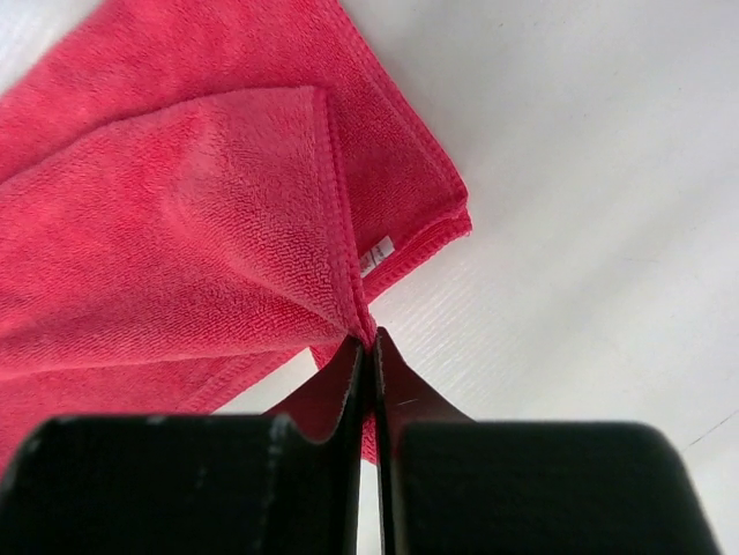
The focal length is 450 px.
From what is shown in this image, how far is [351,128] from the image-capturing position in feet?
0.56

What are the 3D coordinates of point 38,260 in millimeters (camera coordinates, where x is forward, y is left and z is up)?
(181, 133, 6)

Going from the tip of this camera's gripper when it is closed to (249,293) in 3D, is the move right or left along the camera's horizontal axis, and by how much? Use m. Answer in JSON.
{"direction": "left", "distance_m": 0.044}

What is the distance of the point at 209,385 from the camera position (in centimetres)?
21.4

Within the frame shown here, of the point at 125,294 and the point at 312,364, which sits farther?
the point at 312,364

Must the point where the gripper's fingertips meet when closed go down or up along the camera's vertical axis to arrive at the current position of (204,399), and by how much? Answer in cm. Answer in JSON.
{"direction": "down", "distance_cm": 4.2}

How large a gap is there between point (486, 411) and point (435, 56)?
0.605 feet

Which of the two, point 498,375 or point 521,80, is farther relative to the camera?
point 498,375

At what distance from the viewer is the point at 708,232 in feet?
0.71

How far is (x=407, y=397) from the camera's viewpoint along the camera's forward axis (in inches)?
3.45

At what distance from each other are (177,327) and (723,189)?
10.04 inches

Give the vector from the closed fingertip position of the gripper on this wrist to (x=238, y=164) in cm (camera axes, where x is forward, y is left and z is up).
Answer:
(0.3, 4.3, 5.5)

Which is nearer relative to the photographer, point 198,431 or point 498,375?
point 198,431

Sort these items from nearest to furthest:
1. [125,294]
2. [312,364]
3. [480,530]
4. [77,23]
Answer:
[480,530] → [77,23] → [125,294] → [312,364]

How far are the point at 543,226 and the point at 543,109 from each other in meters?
0.05

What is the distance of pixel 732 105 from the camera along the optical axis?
0.633 ft

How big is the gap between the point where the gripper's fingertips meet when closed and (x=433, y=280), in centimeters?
7.6

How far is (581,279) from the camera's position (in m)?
0.22

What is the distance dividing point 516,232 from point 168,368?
174 mm

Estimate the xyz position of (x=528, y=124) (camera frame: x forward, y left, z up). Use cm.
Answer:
(18.8, -6.8, 6.4)

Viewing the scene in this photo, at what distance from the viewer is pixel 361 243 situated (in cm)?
18.7

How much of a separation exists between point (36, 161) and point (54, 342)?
0.07m

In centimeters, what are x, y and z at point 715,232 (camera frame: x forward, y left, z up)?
(21.8, -17.2, 2.2)

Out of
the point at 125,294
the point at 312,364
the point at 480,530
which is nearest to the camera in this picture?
the point at 480,530

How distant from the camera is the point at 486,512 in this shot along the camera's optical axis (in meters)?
0.03

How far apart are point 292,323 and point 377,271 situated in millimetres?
44

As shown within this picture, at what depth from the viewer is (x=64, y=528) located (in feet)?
0.10
